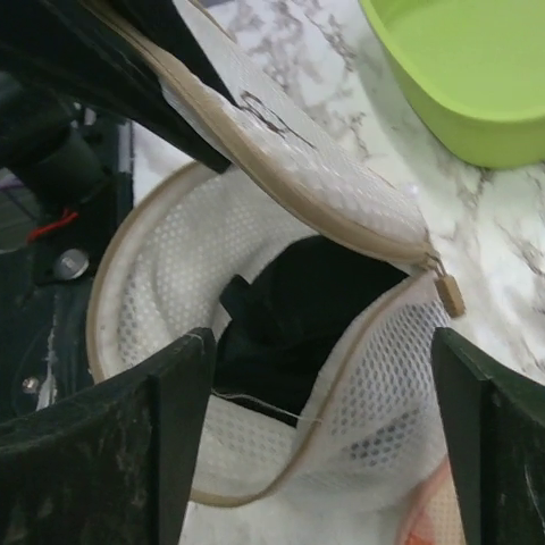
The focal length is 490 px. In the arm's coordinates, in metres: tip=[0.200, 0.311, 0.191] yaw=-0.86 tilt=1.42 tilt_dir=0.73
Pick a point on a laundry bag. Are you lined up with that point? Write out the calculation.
Laundry bag: at (330, 443)
Where the gripper would land if it went straight down: (332, 364)
Offset right in the picture ≈ -0.005 m
Offset up in the picture ≈ -0.021 m
Picture right, in the arm's axes = (cos(yaw), sin(yaw)) = (cos(-0.86), sin(-0.86)) = (0.652, -0.758)
Picture up, in the arm's axes = (-sin(yaw), cos(yaw)) = (0.758, 0.652)
Move = offset right × picture right + offset up × picture up = -0.005 × (0.652, -0.758) + (-0.021) × (0.758, 0.652) = (-0.019, -0.010) m
Target = tip + move = (0.200, 0.311) + (-0.019, -0.010) = (0.181, 0.301) m
Length of the move = √((-0.019)² + (-0.010)²) = 0.021 m
Lined up (within 0.02 m)? 0.021 ≥ 0.02, so no
